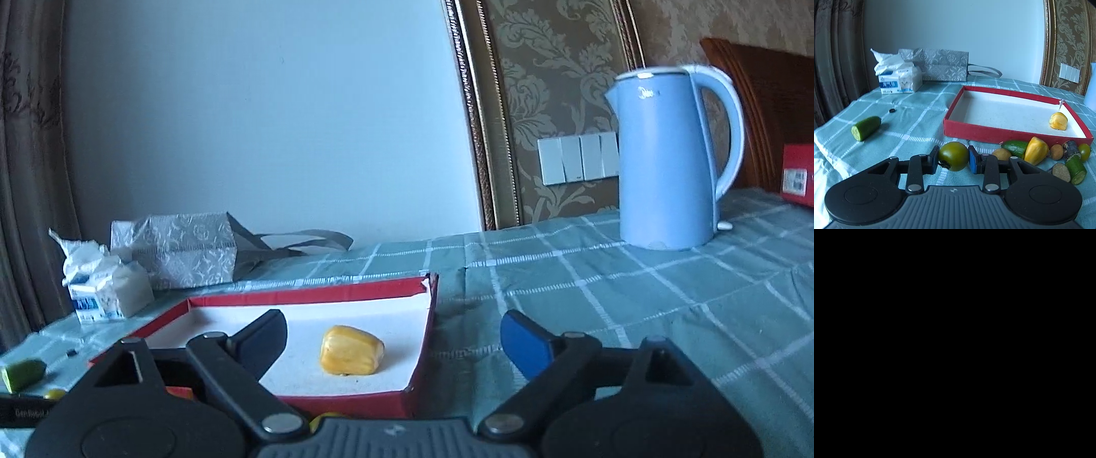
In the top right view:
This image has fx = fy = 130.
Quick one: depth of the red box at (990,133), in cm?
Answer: 19.4 centimetres
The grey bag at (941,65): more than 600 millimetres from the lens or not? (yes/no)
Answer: no
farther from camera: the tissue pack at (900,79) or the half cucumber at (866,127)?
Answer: the tissue pack
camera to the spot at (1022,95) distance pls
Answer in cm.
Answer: 33.0 centimetres
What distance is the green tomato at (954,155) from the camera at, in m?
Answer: 0.125 metres
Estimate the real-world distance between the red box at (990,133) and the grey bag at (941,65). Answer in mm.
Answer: 376 millimetres
